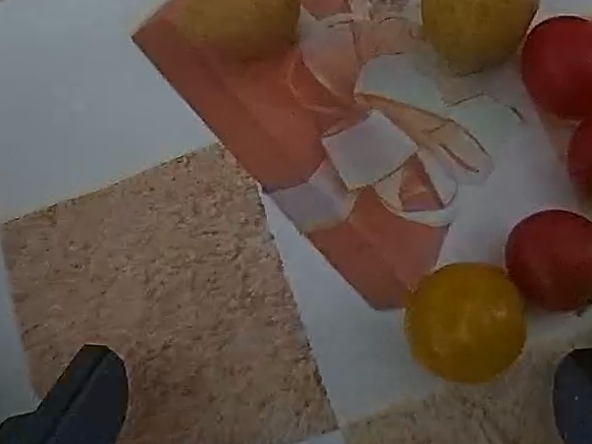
Question: Facing the camera, which way do I nudge the yellow tomato near (463, 317) so it gets nearer the red tomato near (559, 258), my left or right?
Answer: Left.

Question: Turning the camera which way, right or left, would succeed in moving the red tomato near (559, 258) toward the centre of the frame?
Answer: Right.

Question: If you stood in front of the camera looking at it, would the yellow tomato near (463, 317) be on your right?
Answer: No.

